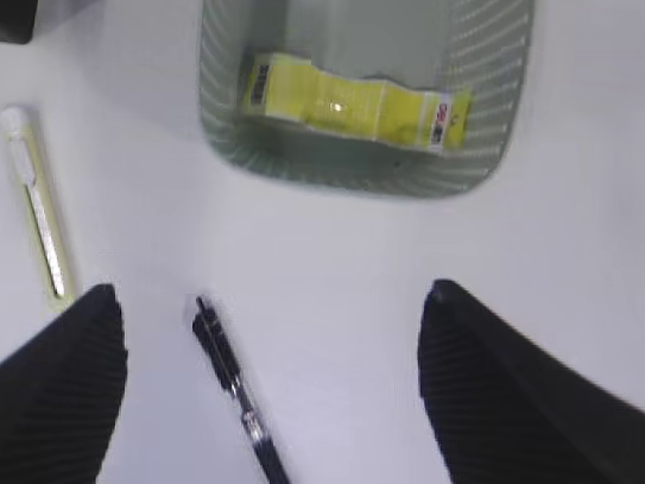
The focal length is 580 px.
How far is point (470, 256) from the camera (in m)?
0.358
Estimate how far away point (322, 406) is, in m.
0.350
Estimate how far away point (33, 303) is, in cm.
34.9
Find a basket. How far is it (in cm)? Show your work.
Position in the image: (487, 56)
Edges: (198, 55), (526, 55)
Size in the image = 526 - 198 = 328 px
True size ≈ 20.3 cm
Depth = focal length * true size / size in the image = 580 * 20.3 / 328 = 35.9 cm
